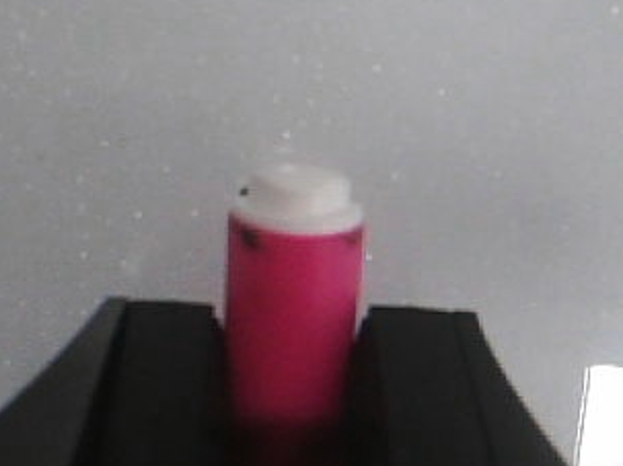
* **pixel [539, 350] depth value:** 0.152 m
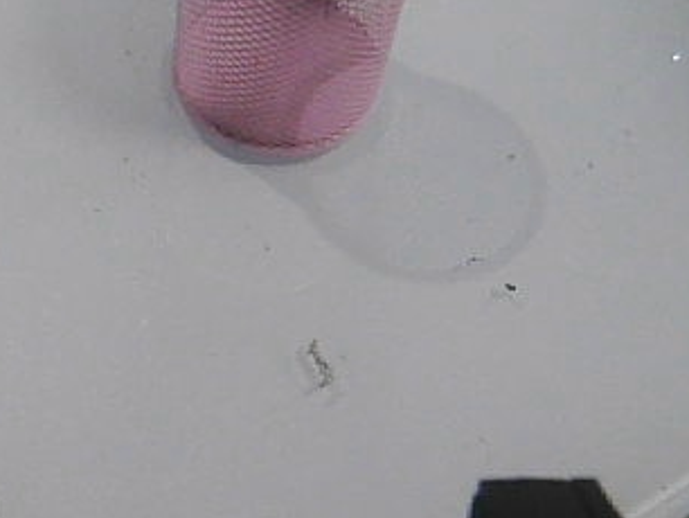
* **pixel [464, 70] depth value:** 0.445 m
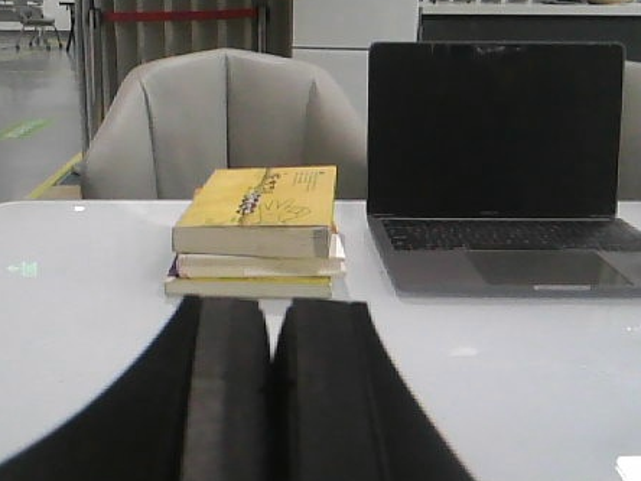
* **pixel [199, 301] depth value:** 0.114 m
